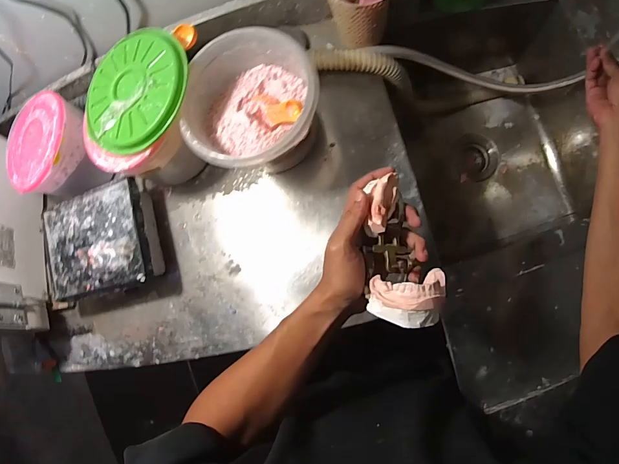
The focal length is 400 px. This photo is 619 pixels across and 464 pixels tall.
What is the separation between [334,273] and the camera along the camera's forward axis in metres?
0.383

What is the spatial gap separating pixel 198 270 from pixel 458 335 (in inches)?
15.96

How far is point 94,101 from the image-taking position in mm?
462

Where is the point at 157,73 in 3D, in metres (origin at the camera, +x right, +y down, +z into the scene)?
(-0.192, -0.190, 0.436)

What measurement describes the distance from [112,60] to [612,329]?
2.297 feet

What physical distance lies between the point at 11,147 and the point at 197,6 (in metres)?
0.386

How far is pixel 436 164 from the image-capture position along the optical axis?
2.777 feet

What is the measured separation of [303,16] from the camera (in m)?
0.580

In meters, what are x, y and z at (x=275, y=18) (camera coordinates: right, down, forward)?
(-0.060, -0.336, 0.564)

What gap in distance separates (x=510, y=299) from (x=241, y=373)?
0.390 meters

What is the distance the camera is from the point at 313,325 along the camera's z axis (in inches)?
15.59

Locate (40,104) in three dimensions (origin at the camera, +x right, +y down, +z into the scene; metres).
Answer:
(-0.422, -0.180, 0.486)

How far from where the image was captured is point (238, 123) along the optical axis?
1.615ft

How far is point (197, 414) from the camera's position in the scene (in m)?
0.385

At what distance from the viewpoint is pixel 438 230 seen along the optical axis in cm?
81.7

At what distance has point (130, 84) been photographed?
451 millimetres

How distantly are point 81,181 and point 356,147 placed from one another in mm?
495

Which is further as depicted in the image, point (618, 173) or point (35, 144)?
point (35, 144)

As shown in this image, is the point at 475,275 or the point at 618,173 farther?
the point at 475,275

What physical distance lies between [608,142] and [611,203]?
0.259 ft
